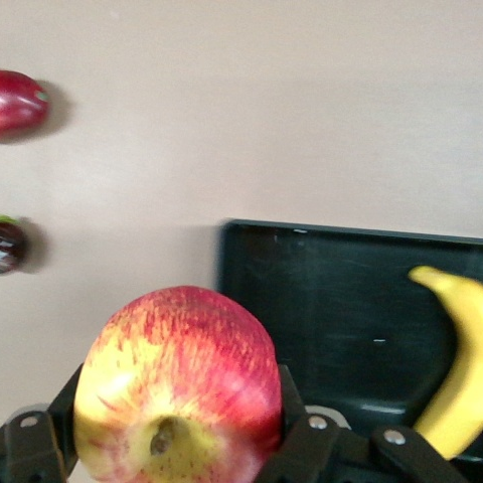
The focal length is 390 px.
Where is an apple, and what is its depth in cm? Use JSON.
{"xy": [178, 405], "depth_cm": 10.8}
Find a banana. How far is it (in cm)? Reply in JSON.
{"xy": [469, 397], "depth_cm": 34.2}
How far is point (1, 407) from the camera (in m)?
0.492
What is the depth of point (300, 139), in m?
0.386
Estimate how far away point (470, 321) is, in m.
0.345
